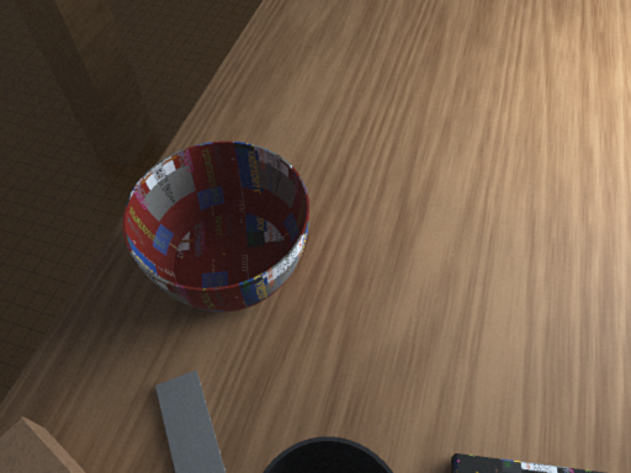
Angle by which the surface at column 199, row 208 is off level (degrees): 66 degrees
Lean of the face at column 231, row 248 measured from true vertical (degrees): 90 degrees
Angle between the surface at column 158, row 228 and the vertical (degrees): 18 degrees
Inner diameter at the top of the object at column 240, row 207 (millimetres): 144 millimeters
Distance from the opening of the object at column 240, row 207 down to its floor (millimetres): 77 millimeters
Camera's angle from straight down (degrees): 34 degrees
